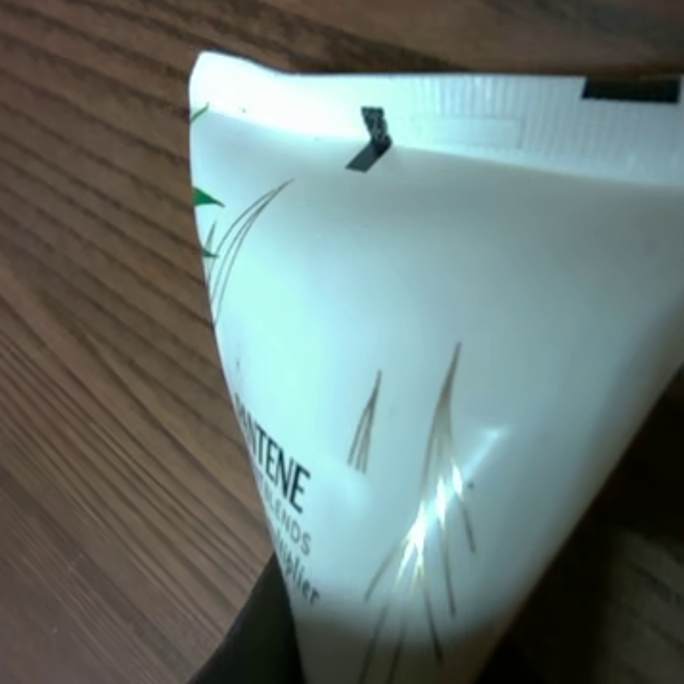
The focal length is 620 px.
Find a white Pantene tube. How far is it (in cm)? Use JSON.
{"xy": [478, 274], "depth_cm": 7.7}
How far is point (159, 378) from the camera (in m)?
0.141
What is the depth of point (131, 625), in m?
0.181
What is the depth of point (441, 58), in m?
0.088
